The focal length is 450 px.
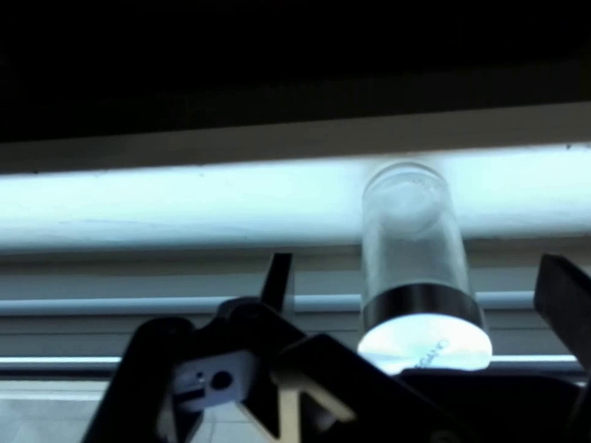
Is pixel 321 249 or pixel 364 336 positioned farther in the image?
pixel 321 249

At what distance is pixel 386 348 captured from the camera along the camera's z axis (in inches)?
5.93

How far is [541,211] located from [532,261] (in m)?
0.027

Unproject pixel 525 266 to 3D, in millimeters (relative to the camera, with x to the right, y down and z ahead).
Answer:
(119, 23, 227)

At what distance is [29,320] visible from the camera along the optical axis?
0.877 ft

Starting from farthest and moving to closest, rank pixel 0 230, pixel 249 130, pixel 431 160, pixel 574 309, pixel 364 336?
pixel 0 230 > pixel 249 130 > pixel 431 160 > pixel 364 336 > pixel 574 309

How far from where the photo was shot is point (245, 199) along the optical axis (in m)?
0.234

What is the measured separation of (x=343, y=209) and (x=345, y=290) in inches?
1.69

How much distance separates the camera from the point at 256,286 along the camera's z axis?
248 millimetres

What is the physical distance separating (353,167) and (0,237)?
0.211m

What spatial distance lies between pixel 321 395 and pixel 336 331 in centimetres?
15.5

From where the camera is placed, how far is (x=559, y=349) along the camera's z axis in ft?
0.689

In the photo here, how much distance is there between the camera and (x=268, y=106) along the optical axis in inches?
13.59

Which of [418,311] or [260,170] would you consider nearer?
[418,311]

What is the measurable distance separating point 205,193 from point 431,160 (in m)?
0.114

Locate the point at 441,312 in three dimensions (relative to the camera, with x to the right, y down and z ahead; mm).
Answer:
(46, 29, 141)

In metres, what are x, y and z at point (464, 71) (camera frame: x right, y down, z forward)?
(0.131, -0.116, 0.342)

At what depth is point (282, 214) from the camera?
0.238 m

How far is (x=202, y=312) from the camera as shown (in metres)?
0.253

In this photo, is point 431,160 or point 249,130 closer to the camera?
point 431,160

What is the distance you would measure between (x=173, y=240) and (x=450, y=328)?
0.556ft

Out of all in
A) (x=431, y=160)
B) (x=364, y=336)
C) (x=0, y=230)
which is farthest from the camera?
(x=0, y=230)

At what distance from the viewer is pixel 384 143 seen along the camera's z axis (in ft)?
0.701
